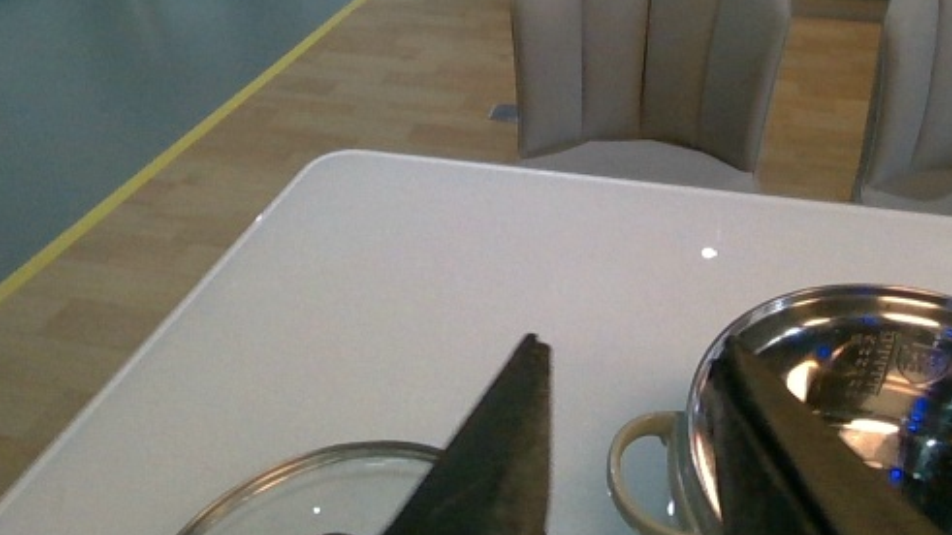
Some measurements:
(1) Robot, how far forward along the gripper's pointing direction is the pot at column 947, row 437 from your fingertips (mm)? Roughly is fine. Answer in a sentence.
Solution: I'd say 225 mm.
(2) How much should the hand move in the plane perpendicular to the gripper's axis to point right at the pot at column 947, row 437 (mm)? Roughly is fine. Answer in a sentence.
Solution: You'd go 207 mm right and 257 mm down.
